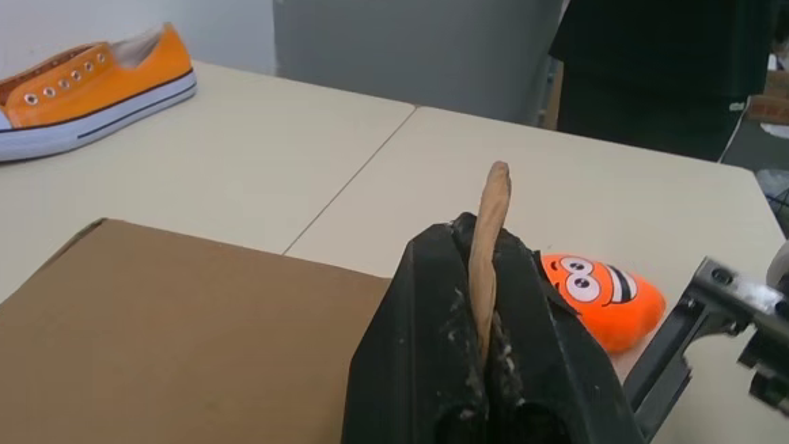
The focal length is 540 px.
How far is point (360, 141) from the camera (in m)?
0.56
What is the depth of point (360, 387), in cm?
6.2
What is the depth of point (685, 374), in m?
0.17
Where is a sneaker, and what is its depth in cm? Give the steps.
Pixel: (93, 90)
Edge pixels: (64, 53), (98, 139)
Apparent size = sqrt((98 - 64)**2 + (139 - 53)**2) = 92 px
Physical size ~ 8.8 cm
Distance from the camera = focal length * physical size / apparent size = 540 * 8.8 / 92 = 51.7 cm
